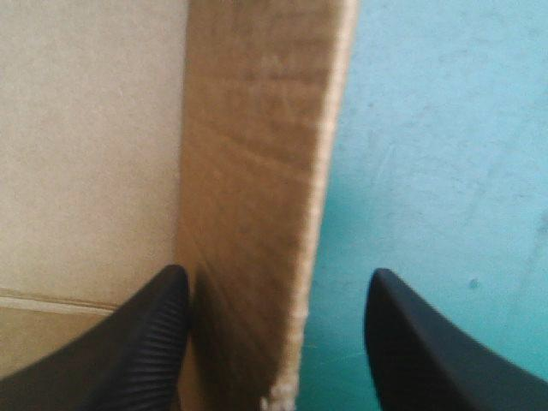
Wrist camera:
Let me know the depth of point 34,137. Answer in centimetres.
Somewhere near 16.3cm.
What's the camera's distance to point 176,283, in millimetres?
The depth is 106mm.
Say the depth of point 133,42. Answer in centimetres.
15.8cm.
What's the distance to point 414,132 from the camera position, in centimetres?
About 16.8cm.
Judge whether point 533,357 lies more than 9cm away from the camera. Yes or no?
yes
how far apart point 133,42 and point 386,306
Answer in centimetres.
Estimated: 12.7cm.
